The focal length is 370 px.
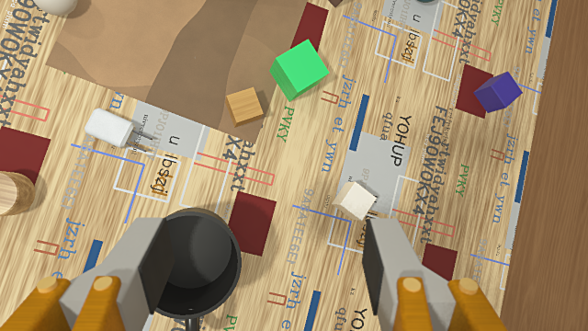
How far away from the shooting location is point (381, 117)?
0.419 metres

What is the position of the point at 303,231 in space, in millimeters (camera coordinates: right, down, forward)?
(10, 68, 390)

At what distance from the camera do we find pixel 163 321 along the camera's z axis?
0.353 m

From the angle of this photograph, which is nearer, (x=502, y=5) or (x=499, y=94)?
(x=499, y=94)

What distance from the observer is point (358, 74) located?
0.416m

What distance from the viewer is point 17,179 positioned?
31.3 centimetres

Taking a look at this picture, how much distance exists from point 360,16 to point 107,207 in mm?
333

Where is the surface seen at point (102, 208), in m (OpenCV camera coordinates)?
(-0.178, 0.040, 0.348)

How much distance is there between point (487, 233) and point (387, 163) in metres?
0.149

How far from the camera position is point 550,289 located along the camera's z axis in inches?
55.93

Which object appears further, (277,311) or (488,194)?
(488,194)

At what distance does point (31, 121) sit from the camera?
34.1 centimetres

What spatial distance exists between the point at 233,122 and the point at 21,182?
18.8 cm

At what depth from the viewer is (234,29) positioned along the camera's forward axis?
38.8cm

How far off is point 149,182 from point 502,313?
144.8cm

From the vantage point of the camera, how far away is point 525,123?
0.462 metres

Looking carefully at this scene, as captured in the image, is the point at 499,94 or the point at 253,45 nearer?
the point at 253,45
